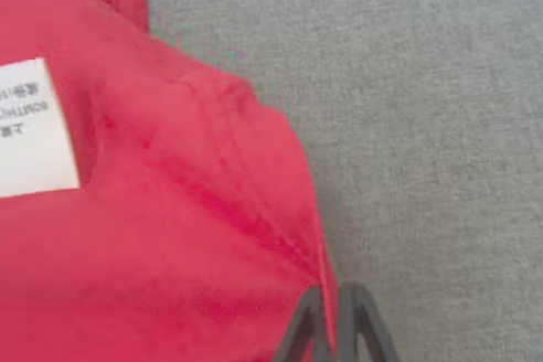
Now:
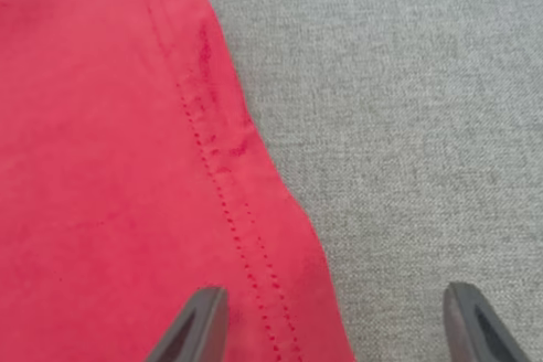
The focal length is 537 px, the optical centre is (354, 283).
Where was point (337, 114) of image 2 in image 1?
[366, 113]
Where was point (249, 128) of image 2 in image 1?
[292, 136]
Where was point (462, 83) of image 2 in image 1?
[477, 74]
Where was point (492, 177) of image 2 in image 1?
[503, 164]
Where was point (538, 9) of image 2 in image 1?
out of view
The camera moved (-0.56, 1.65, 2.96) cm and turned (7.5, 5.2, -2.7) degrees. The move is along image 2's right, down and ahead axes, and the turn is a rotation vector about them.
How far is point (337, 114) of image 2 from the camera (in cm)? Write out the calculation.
Match in image 1: (366, 113)
Lens distortion: small
Without the rotation = (366, 113) rotated by (-7.5, -5.2, 2.7) degrees = (324, 187)
Parallax in y = 187 - 114 = 73 px
Pixels from centre = 187 - 283 = -96 px
Depth = (focal length * move down - pixels from centre * move ahead) / parallax = (537 * 1.65 - (-96) * 2.96) / 73 = (886.05 - (-284.16)) / 73 = 1170.21 / 73 = 16.0 cm
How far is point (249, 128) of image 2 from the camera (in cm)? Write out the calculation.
Match in image 1: (292, 136)
Lens distortion: small
Without the rotation = (292, 136) rotated by (-7.5, -5.2, 2.7) degrees = (250, 204)
Parallax in y = 204 - 128 = 76 px
Pixels from centre = 204 - 283 = -79 px
Depth = (focal length * move down - pixels from centre * move ahead) / parallax = (537 * 1.65 - (-79) * 2.96) / 76 = (886.05 - (-233.84)) / 76 = 1119.89 / 76 = 14.7 cm
